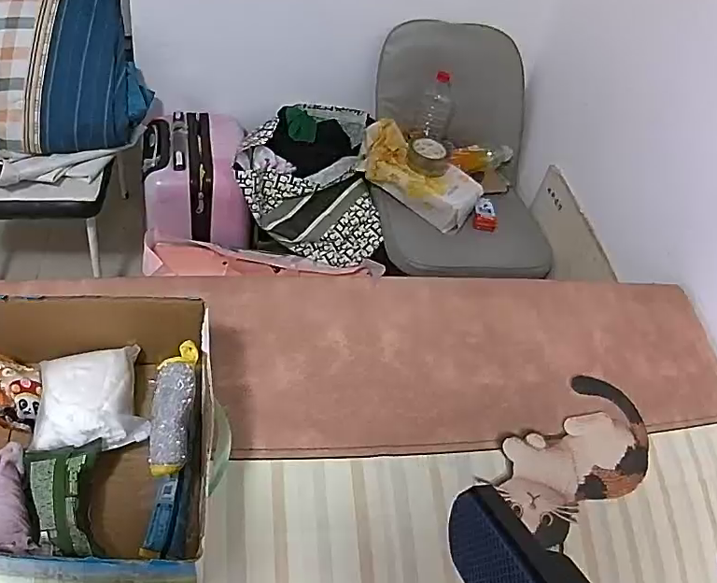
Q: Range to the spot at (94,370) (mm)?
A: Approx. 506 mm
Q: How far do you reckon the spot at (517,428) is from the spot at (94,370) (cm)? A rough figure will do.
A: Approx. 47 cm
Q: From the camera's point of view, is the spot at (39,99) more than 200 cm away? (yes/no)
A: No
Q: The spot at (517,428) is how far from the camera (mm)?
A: Approx. 641 mm
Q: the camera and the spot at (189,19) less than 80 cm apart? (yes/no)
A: No
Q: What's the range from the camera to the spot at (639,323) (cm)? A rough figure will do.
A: Approx. 80 cm
